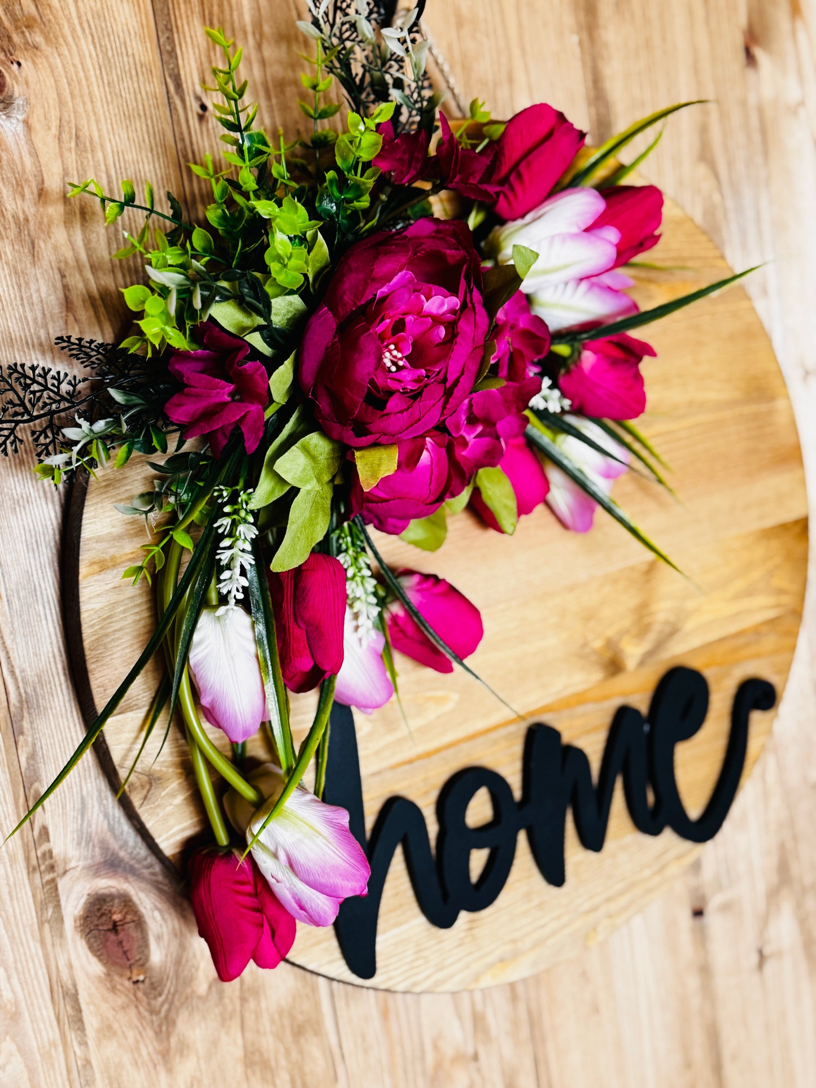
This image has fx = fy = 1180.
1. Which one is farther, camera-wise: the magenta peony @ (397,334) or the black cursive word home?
black cursive word home
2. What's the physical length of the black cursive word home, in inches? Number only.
9.7
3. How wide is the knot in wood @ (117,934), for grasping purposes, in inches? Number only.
1.2
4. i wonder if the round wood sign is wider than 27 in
No.
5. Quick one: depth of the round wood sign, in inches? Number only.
23.5
